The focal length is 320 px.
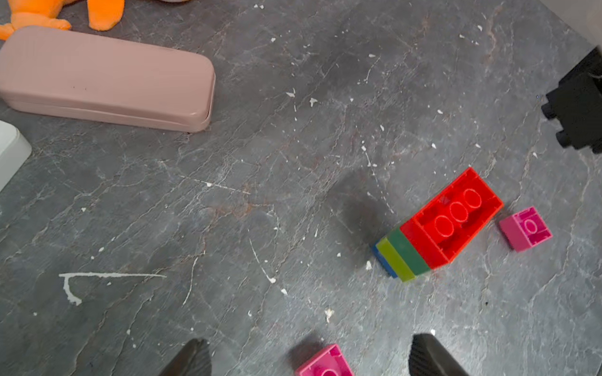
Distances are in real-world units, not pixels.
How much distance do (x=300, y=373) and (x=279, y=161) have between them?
0.162 m

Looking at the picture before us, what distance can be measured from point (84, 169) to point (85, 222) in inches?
1.69

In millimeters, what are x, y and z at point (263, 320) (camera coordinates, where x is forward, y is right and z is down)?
(241, -27, 92)

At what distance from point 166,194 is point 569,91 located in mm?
273

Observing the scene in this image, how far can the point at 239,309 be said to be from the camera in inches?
9.51

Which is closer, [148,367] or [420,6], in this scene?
[148,367]

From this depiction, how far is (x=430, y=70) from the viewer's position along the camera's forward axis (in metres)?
0.397

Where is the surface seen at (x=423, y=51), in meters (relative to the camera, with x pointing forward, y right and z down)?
(0.410, 0.161, -0.168)

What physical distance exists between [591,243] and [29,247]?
0.512 m

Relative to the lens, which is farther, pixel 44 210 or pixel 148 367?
pixel 44 210

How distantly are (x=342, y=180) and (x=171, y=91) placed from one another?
0.167m

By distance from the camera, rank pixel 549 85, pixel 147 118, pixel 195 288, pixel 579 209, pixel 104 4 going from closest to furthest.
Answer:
pixel 195 288
pixel 147 118
pixel 104 4
pixel 579 209
pixel 549 85

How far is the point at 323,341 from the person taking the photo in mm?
244

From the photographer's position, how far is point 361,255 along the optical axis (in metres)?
0.278

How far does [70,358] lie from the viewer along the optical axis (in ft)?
0.692

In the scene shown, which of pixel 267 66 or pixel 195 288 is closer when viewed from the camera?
pixel 195 288

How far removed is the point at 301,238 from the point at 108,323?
0.147 m

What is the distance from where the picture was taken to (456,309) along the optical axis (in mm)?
275

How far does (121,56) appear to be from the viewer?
275 millimetres

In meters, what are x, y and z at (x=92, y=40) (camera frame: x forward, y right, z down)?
(0.276, -0.178, -0.119)

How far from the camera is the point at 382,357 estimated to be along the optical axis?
0.812ft

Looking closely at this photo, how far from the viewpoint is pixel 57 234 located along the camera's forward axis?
0.781 feet

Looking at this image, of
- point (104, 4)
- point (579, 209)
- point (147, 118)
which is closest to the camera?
point (147, 118)
